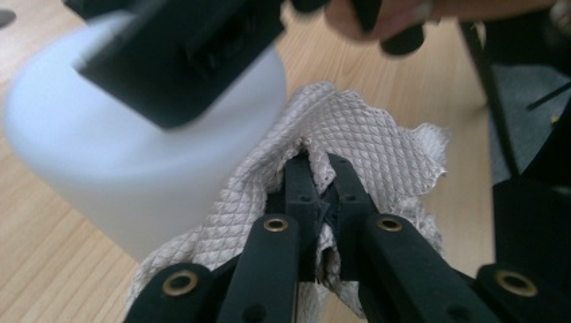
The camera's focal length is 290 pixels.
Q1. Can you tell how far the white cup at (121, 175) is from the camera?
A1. 7.1 cm.

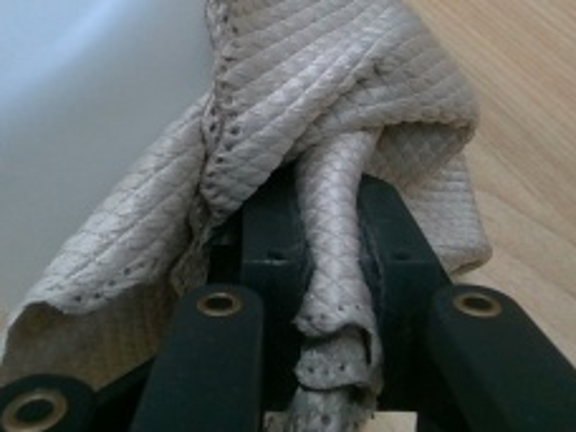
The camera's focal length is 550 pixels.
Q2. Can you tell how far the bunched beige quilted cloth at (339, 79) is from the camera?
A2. 8.8 cm.

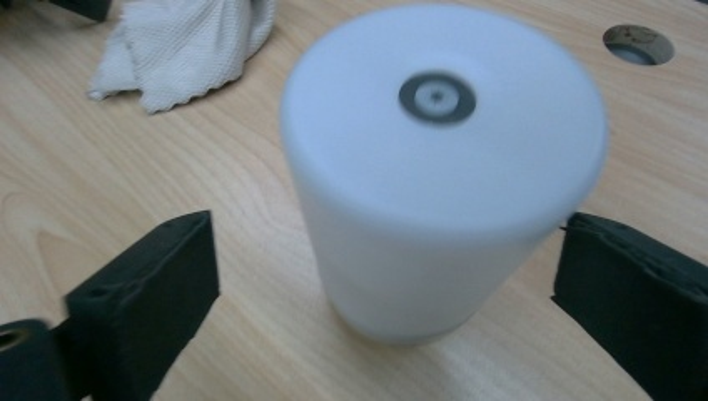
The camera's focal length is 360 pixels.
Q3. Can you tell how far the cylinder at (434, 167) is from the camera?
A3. 8.7 cm.

